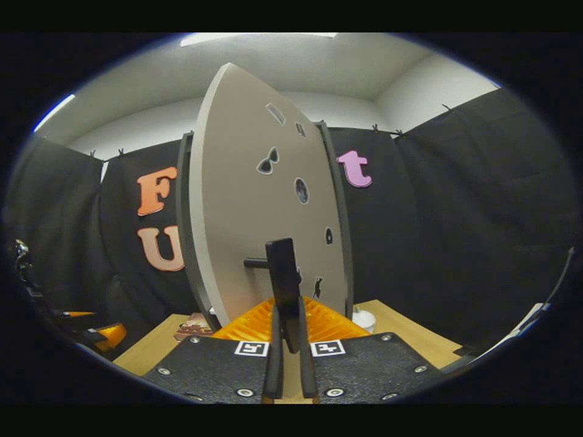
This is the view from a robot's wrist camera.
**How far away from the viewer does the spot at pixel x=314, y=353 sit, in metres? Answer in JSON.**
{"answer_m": 0.058}

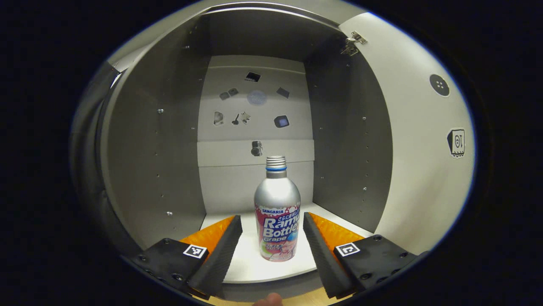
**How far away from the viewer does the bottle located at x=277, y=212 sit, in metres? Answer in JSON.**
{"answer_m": 0.152}

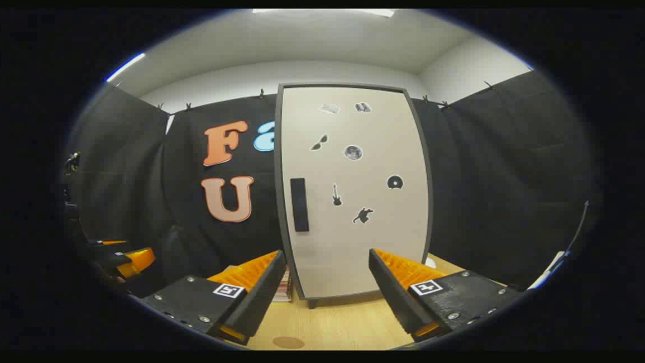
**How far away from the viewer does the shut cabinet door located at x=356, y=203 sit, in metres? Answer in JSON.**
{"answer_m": 0.404}

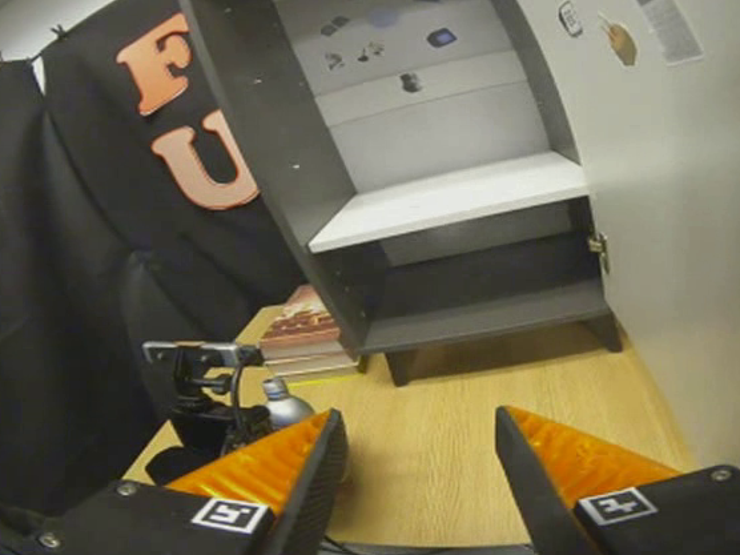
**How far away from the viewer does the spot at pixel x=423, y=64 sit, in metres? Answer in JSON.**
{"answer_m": 0.716}

